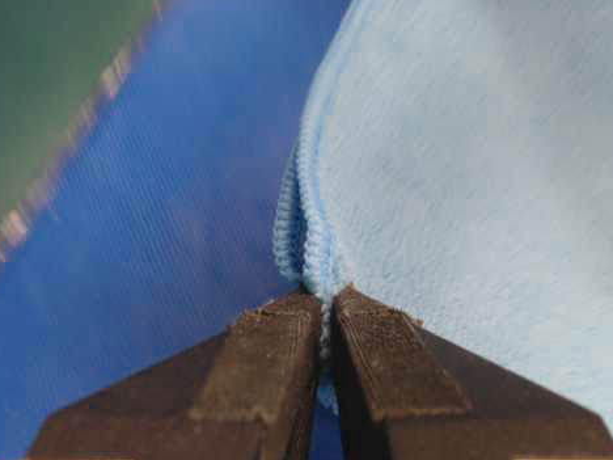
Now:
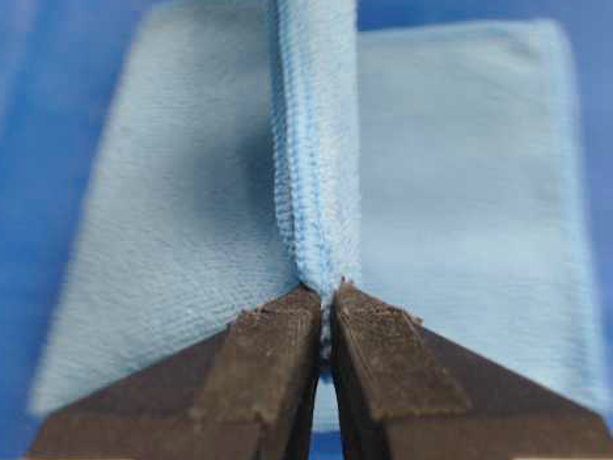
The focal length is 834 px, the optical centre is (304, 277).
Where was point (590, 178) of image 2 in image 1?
out of view
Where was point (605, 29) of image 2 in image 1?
out of view
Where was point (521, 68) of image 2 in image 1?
out of view
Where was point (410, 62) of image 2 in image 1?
out of view
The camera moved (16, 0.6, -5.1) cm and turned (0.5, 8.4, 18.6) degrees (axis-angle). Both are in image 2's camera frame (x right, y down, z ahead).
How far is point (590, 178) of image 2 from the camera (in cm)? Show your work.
In image 1: out of view, so can't triangulate
Estimated depth ≈ 25.6 cm
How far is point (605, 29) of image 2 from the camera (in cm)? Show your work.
In image 1: out of view, so can't triangulate
Estimated depth ≈ 28.3 cm
